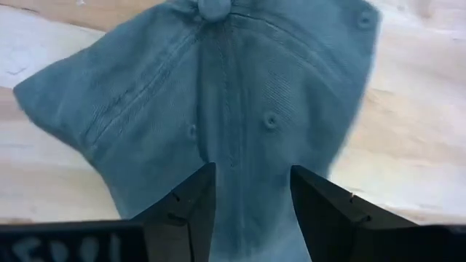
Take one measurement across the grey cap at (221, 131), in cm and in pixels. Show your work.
Actual size ~ 16.6 cm
Opposite edges: (47, 131), (346, 131)
Size in pixels = 346 - 47 = 299 px
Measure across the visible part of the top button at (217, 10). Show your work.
Actual size ~ 1.6 cm
Opposite edges: (199, 10), (229, 10)
Size in pixels = 229 - 199 = 30 px
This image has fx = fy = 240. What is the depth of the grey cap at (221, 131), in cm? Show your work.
Distance = focal length * actual size / size in pixels = 240 * 16.6 / 299 = 13.3 cm
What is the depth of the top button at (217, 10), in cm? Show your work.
Distance = focal length * actual size / size in pixels = 240 * 1.6 / 30 = 12.8 cm
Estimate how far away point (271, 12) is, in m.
0.122
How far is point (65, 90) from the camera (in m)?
0.130
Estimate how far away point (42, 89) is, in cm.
13.0
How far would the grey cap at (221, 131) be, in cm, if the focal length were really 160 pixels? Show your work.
Distance = focal length * actual size / size in pixels = 160 * 16.6 / 299 = 8.9 cm
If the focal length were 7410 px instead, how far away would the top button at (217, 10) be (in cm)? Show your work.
Distance = focal length * actual size / size in pixels = 7410 * 1.6 / 30 = 395.2 cm
